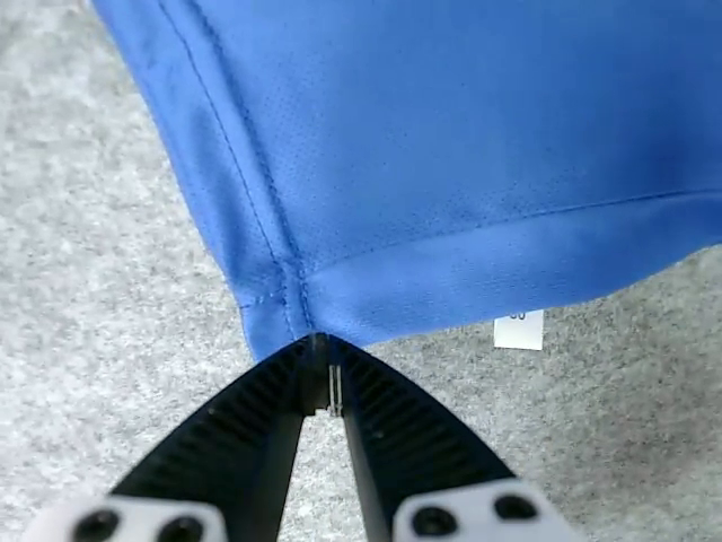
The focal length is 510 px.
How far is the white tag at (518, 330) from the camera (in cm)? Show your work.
Physical size ~ 1.6 cm
Edges: (493, 330), (543, 330)
Size in pixels = 543 - 493 = 50 px
Depth = focal length * physical size / size in pixels = 510 * 1.6 / 50 = 16.3 cm
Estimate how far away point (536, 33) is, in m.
0.118
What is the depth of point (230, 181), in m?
0.130
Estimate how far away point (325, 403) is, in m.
0.123
